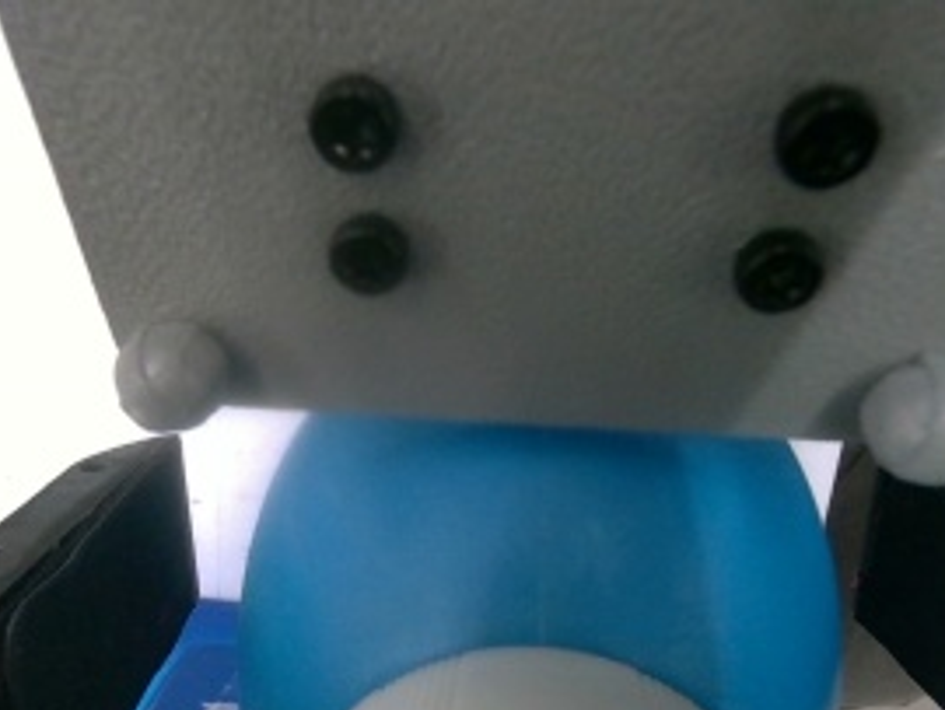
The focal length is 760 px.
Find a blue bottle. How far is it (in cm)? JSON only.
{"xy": [617, 547], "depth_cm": 7.3}
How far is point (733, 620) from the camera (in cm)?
7.3
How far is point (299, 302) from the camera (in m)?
0.061
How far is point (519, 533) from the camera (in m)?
0.073
